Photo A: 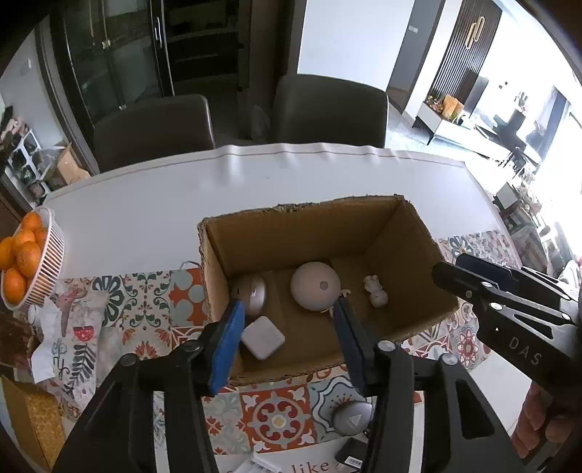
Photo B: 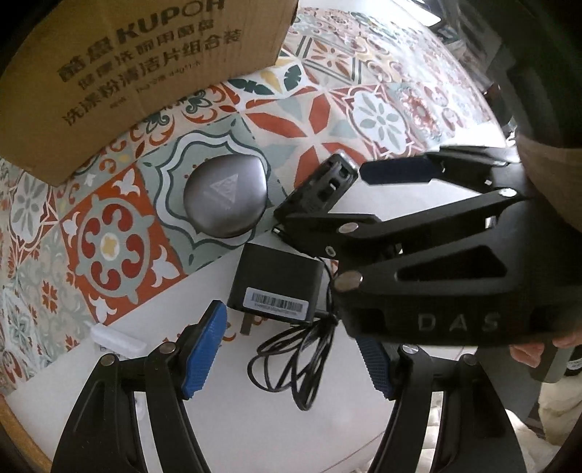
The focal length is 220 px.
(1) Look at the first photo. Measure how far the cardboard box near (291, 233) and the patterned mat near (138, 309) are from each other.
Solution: Around 273 millimetres.
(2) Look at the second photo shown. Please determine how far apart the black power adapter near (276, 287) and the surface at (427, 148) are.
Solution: Around 244 millimetres.
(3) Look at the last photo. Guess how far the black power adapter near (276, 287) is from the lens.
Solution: Around 131 millimetres.
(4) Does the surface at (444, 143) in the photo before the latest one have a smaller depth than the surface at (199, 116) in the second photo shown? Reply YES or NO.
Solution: NO.
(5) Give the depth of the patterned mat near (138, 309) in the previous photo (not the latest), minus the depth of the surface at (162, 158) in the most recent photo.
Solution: 148 millimetres.
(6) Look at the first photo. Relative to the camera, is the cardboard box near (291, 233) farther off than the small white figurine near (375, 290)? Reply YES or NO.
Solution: NO.
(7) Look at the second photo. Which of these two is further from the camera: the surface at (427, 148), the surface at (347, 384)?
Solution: The surface at (427, 148).
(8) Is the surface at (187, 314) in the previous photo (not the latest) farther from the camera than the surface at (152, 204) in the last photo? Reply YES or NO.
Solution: YES.
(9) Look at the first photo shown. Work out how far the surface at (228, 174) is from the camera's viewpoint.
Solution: Around 440 millimetres.
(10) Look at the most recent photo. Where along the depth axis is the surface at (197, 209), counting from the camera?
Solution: Around 125 millimetres.
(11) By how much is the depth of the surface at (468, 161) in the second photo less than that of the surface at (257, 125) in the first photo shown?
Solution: 1326 millimetres.
